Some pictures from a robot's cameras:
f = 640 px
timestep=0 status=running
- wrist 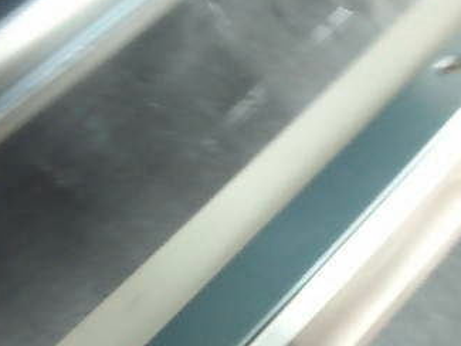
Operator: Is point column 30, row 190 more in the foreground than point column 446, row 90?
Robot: no
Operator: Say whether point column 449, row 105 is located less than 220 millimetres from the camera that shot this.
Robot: yes
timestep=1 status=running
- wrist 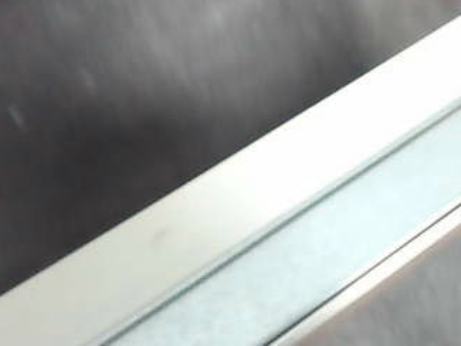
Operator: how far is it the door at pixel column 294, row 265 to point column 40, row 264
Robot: ~99 millimetres
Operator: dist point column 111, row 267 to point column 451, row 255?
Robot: ~129 millimetres
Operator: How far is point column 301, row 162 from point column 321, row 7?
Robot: ~118 millimetres
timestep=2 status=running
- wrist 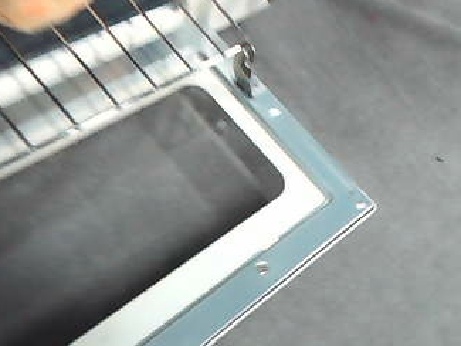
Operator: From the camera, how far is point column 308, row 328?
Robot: ~371 millimetres
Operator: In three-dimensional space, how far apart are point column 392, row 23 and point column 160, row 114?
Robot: ~224 millimetres
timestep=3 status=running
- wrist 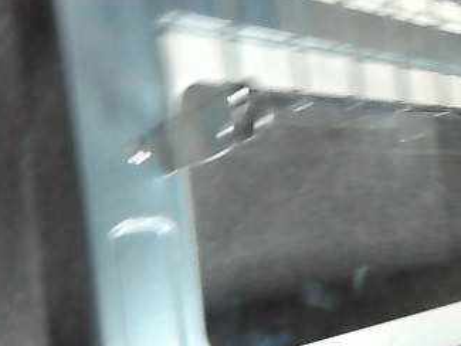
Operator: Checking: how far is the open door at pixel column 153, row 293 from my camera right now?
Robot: ~178 millimetres
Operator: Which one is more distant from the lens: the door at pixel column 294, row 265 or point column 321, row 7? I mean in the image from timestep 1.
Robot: point column 321, row 7
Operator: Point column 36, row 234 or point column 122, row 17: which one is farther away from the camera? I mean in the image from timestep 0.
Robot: point column 122, row 17
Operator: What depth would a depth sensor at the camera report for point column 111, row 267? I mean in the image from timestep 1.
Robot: ~132 millimetres
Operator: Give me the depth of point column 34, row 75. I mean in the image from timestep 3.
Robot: ~213 millimetres
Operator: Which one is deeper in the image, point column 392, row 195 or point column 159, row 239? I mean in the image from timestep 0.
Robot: point column 159, row 239
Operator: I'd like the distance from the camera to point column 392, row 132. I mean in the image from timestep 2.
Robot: ~468 millimetres
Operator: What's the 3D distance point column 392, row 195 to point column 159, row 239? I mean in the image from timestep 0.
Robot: ~60 millimetres
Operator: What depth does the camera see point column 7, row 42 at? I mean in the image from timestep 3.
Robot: ~210 millimetres
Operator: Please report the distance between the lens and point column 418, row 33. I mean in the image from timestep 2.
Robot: ~533 millimetres
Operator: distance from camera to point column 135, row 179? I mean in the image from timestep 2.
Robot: ~391 millimetres
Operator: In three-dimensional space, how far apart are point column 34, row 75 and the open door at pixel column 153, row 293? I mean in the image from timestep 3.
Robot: ~83 millimetres
